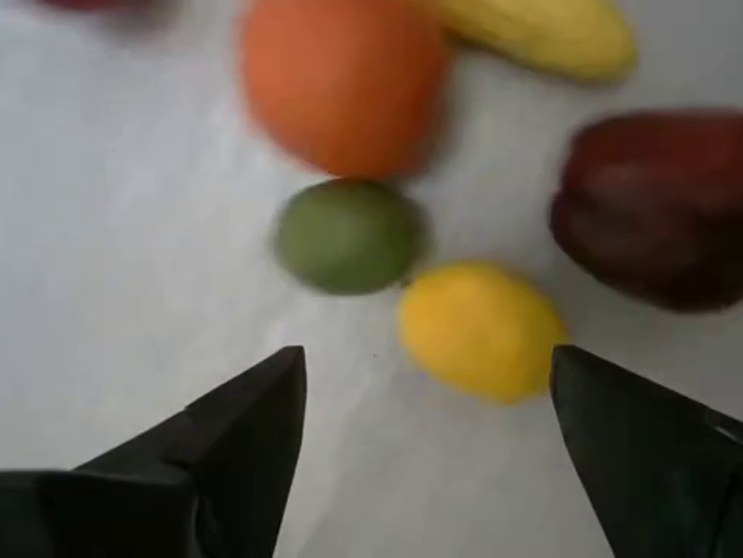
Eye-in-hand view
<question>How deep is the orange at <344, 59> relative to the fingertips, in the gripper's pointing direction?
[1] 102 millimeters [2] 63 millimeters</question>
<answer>2</answer>
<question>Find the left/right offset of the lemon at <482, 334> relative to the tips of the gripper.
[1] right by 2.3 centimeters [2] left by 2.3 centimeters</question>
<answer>1</answer>
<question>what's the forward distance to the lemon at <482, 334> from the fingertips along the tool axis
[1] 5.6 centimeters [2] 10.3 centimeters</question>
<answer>1</answer>
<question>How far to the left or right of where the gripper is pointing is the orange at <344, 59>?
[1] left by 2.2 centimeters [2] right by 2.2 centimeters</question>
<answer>1</answer>
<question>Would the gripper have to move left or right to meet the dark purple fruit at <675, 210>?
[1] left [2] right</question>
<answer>2</answer>
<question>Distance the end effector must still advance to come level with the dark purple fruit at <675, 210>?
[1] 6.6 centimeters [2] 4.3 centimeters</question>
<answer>2</answer>
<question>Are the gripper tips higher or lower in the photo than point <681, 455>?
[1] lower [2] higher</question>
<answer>2</answer>
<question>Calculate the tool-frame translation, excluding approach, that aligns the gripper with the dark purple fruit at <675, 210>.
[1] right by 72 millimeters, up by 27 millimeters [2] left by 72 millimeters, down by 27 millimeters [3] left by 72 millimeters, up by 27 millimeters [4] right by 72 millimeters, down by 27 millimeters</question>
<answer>1</answer>
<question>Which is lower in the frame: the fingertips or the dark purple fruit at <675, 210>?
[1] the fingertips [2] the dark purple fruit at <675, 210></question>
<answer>1</answer>
